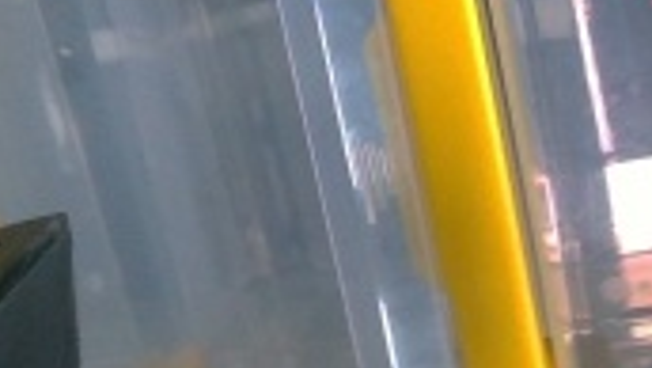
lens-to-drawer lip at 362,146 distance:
0.118 m
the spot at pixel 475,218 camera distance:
0.120 m
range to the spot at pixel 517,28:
0.120 m
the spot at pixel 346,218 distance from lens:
0.120 m
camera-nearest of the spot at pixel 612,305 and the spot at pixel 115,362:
the spot at pixel 612,305
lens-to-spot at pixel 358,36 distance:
0.116 m
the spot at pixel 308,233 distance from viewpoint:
0.130 m
